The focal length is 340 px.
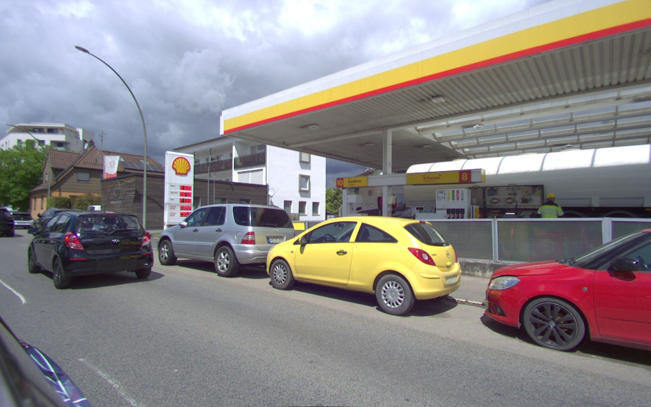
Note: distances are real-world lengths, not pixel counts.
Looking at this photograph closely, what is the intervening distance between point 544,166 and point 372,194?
7040 millimetres

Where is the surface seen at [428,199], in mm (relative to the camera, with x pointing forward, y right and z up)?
(14867, 4746, 120)

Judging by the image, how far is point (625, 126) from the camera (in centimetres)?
1471

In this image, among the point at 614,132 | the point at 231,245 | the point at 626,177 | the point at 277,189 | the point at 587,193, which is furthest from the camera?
the point at 277,189

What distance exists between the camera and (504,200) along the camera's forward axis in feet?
41.8

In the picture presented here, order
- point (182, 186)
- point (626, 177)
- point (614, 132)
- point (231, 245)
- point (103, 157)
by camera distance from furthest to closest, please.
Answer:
1. point (103, 157)
2. point (182, 186)
3. point (614, 132)
4. point (626, 177)
5. point (231, 245)

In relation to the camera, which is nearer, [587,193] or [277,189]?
[587,193]

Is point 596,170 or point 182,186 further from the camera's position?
point 182,186

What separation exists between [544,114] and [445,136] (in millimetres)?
5052

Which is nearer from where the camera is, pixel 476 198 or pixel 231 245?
pixel 231 245

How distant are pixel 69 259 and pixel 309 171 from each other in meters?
28.9

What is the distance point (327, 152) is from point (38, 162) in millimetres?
41951

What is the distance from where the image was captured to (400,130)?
14776 millimetres

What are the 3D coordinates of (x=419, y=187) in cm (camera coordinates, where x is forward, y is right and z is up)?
(1503, 441, 63)

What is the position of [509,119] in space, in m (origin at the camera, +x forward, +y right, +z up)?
(13.61, 7.61, 3.24)

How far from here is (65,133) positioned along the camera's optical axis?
7784 centimetres

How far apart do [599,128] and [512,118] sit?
5.24m

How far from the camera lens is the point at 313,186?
35.1 metres

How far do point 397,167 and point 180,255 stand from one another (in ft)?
64.6

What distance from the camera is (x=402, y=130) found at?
1490cm

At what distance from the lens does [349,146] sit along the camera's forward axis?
18.7m

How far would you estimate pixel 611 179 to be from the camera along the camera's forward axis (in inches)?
427

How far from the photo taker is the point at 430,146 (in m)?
18.3
